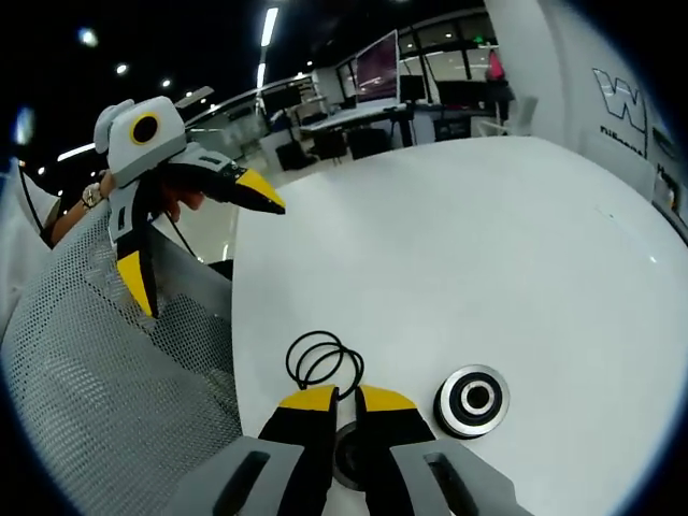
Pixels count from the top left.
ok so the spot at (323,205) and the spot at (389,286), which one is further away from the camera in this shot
the spot at (323,205)

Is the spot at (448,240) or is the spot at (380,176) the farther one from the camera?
the spot at (380,176)

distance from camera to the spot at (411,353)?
14.1cm

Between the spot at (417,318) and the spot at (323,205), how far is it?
23.3cm

